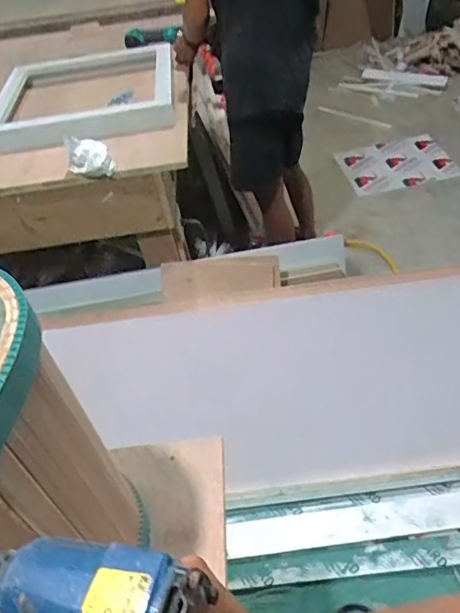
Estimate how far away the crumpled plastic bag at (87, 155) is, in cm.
140.4
